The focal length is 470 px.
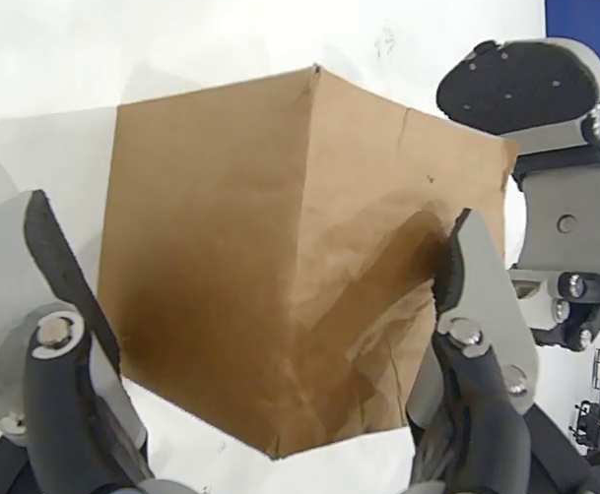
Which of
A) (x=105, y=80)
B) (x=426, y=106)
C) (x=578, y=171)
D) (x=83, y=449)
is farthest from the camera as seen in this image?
(x=426, y=106)

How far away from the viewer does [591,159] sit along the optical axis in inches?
7.46

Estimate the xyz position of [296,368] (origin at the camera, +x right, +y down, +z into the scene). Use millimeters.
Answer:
(-1, 26, 104)

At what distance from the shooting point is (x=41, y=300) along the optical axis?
0.292ft

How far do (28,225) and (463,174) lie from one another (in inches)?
4.30

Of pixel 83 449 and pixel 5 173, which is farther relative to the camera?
pixel 5 173

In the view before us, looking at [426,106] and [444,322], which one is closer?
[444,322]

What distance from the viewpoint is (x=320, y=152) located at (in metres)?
0.10

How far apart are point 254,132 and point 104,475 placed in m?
0.07

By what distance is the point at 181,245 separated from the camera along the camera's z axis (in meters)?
0.12

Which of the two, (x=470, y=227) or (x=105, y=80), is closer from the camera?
(x=470, y=227)

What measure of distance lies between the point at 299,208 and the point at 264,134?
1.9cm

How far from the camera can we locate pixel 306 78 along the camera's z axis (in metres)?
0.10

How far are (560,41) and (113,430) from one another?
18.0 cm

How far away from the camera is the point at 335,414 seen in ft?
0.37

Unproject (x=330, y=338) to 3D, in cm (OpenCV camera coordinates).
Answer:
(0.7, 2.1, 10.9)

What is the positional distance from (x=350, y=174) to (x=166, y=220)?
0.165 feet

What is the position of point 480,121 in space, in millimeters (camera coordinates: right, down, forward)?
(78, -54, 200)

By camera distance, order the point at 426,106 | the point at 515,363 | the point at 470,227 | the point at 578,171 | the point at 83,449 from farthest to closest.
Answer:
the point at 426,106 > the point at 578,171 > the point at 470,227 > the point at 515,363 > the point at 83,449

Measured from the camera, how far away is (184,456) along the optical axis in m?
0.18

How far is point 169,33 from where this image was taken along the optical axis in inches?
6.02

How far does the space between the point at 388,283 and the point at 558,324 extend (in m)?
0.11

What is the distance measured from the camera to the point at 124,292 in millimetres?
134
